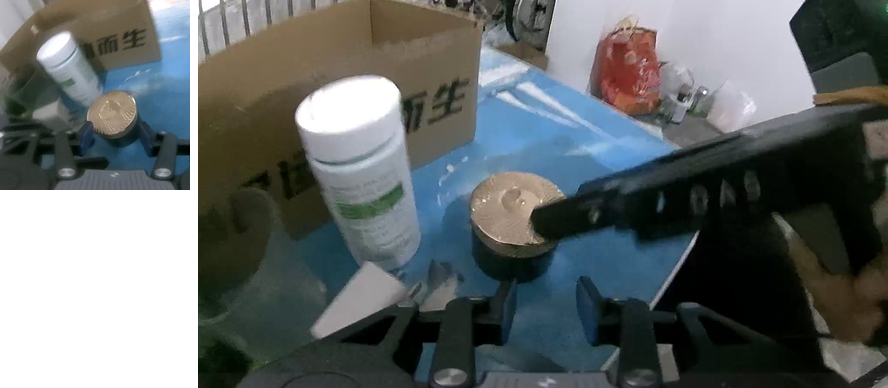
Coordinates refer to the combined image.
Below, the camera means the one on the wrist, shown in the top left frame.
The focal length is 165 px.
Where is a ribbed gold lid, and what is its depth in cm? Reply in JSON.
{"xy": [112, 114], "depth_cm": 15.0}
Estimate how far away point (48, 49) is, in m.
0.188
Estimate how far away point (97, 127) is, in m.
0.147
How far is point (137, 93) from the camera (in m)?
0.258
